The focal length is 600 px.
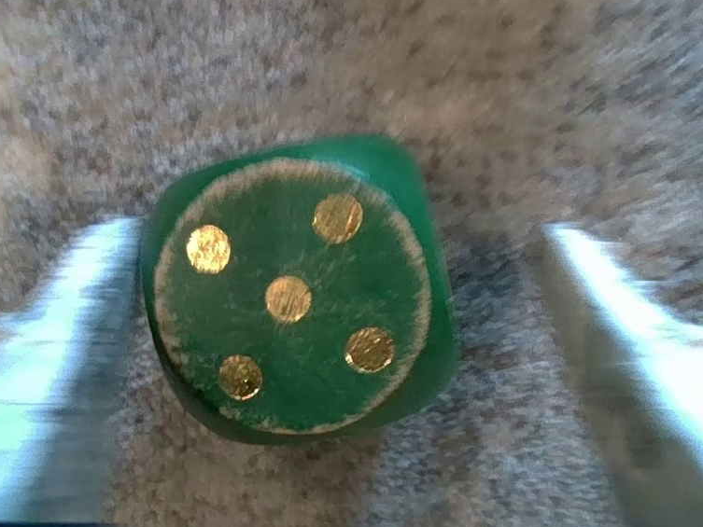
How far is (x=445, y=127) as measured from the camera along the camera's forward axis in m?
0.154

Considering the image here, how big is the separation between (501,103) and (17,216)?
0.427 ft

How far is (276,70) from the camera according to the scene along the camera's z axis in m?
0.153

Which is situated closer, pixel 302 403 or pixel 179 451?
pixel 302 403

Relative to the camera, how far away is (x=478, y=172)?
15.4 centimetres

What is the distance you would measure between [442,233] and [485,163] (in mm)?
21

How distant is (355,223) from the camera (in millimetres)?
98

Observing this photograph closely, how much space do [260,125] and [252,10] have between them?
1.16 inches

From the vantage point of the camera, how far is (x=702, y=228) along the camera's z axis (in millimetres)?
156

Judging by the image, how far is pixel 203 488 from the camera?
0.155m

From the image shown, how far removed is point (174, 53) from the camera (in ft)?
0.501

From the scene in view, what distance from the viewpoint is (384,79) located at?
15.4 centimetres

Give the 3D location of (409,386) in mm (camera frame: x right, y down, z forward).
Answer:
(10, 21, 105)

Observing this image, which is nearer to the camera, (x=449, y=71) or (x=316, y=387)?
(x=316, y=387)

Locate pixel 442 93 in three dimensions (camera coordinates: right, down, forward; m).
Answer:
(0.022, -0.043, 0.154)

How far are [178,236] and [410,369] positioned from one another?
44mm

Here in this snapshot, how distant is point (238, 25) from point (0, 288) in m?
0.095

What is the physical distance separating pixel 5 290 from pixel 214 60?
0.084m

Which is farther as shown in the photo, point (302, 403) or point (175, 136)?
point (175, 136)

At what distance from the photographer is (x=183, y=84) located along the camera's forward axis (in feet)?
0.501

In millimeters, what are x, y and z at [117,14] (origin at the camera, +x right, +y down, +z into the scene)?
(-62, -66, 152)
